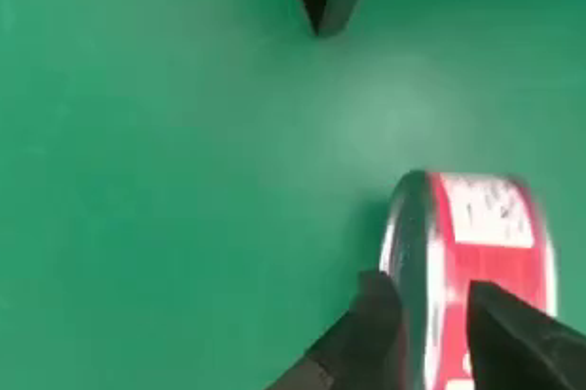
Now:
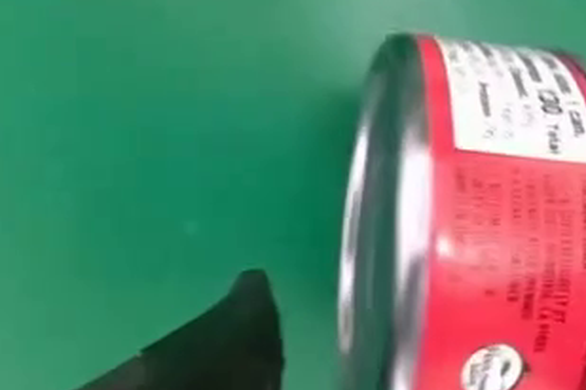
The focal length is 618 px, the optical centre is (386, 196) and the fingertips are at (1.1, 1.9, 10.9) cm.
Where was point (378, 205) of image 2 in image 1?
[411, 271]
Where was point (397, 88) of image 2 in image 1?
[420, 205]
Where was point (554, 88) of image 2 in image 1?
[507, 204]
